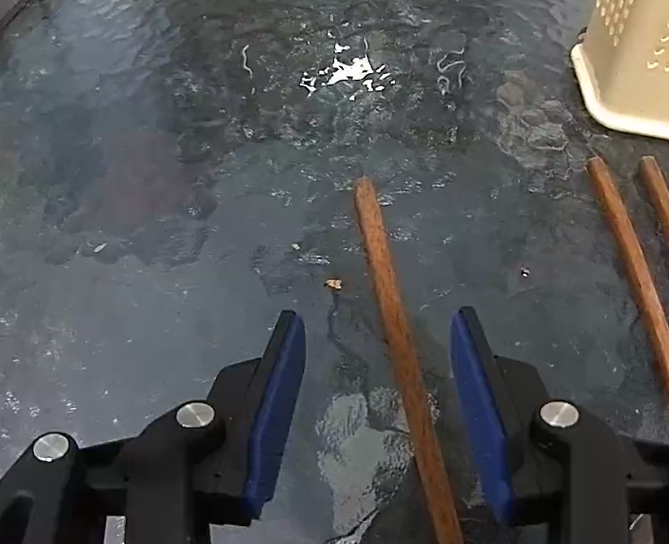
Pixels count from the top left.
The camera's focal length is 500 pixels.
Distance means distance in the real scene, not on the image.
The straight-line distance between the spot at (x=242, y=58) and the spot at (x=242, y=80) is 1.7 cm.
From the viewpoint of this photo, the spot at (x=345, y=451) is 13.7 cm away.
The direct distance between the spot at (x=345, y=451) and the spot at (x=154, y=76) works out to 18.9 cm.
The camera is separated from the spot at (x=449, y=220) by 17.4 cm.
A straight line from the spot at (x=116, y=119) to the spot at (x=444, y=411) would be 18.1 cm long.
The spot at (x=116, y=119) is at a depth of 20.4 cm.
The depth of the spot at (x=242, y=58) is 22.2 cm.
